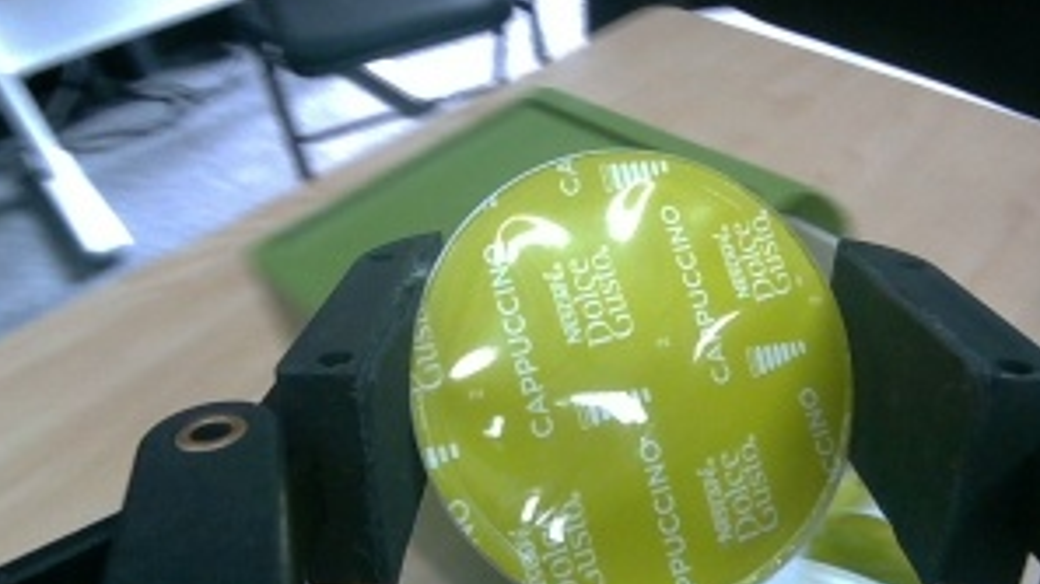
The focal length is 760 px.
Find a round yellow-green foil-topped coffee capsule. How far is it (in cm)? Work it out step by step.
Location: (632, 358)
Opposite edges: (414, 384), (849, 384)
Span in pixels = 849 − 414 = 435 px
Real span ≈ 5.1 cm
Distance = focal length × real span ÷ span in pixels = 760 × 5.1 ÷ 435 = 8.9 cm
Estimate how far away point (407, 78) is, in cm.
169.7
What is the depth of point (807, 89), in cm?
53.9
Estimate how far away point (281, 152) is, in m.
1.59
